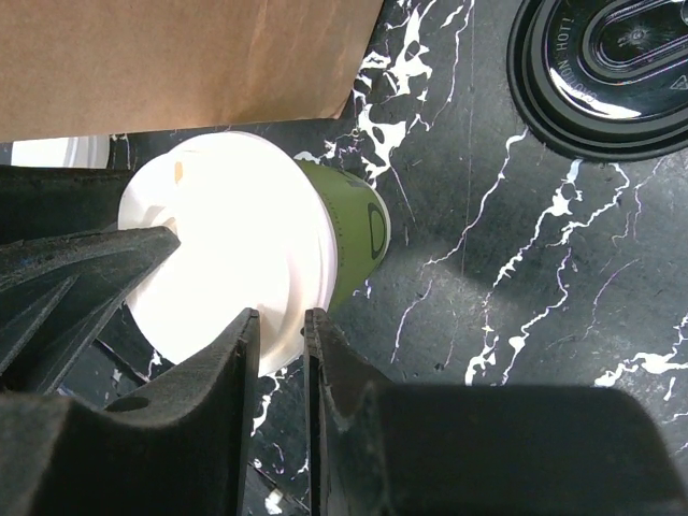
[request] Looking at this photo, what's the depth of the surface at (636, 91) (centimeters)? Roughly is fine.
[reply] 18 centimeters.
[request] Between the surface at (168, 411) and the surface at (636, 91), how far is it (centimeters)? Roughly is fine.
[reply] 19 centimeters.
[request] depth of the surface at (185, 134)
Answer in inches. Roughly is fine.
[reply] 12 inches.
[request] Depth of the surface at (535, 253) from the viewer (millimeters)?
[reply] 229 millimeters.
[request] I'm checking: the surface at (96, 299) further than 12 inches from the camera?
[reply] No.
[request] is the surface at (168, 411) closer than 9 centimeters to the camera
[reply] Yes.
